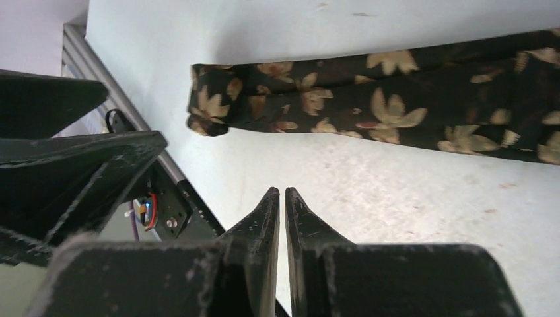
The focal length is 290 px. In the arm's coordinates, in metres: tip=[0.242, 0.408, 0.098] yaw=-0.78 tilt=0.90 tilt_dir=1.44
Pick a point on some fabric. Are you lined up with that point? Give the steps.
Fabric: at (461, 97)
Going straight down, the gripper lands at: (353, 162)
Error right in the image ≈ 0.068 m
Error up in the image ≈ 0.048 m
Image right, in the arm's axes = (cos(yaw), sin(yaw)) = (cos(-0.78), sin(-0.78)) = (0.711, -0.703)
Image up, in the arm's axes = (-sin(yaw), cos(yaw)) = (0.703, 0.711)
Move = error right · image right + error up · image up = 0.068 · (0.711, -0.703) + 0.048 · (0.703, 0.711) = (0.082, -0.014) m
Goal = tip + move = (0.242, 0.408) + (0.082, -0.014) = (0.324, 0.394) m
Length of the move = √(0.082² + (-0.014)²) = 0.083 m
Lined up (within 0.02 m)? 0.083 ≥ 0.02, so no
